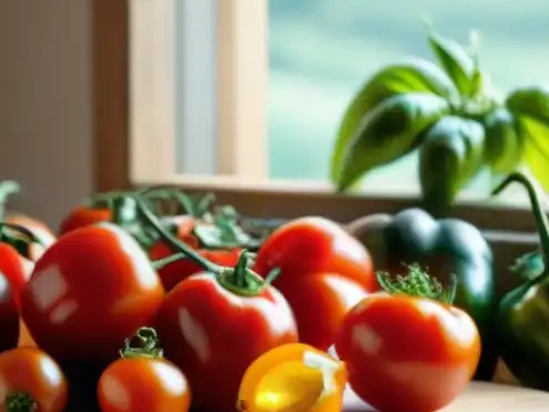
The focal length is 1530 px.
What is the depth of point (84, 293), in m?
1.003
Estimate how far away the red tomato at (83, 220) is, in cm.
137.5
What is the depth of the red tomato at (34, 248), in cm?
131.3
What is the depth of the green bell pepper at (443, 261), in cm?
124.8
